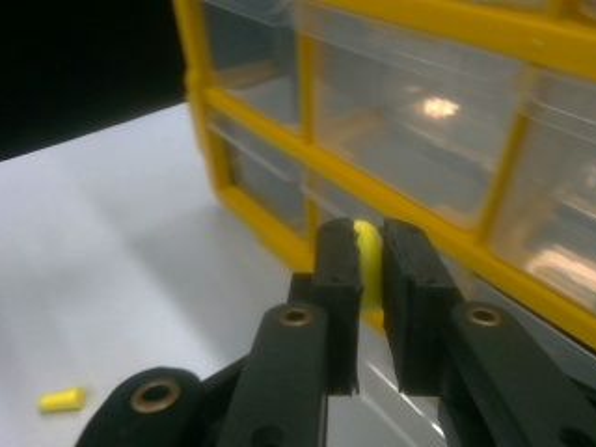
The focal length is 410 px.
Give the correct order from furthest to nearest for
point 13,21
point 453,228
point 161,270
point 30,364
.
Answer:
1. point 13,21
2. point 161,270
3. point 30,364
4. point 453,228

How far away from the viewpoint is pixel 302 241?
1.067 ft

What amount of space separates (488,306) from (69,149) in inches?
20.92

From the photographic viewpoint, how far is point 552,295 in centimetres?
15.7

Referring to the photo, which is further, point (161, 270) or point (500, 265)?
point (161, 270)

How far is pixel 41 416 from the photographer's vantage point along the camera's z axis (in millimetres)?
259

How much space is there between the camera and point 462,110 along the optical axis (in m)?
0.163

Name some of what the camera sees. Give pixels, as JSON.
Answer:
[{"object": "yellow plug", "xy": [365, 261]}]

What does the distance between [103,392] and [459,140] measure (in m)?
0.259

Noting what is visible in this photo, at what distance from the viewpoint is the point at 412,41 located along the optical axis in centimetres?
15.8

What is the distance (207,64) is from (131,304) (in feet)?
0.633

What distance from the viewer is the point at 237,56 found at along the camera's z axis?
0.284 metres

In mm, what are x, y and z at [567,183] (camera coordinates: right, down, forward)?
(98, -15, 139)

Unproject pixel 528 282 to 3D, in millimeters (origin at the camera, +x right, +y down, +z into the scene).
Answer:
(97, 25, 163)

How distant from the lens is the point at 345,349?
0.256ft

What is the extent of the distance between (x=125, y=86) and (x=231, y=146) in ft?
0.839

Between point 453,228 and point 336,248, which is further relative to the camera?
point 453,228

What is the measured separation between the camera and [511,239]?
0.547 feet
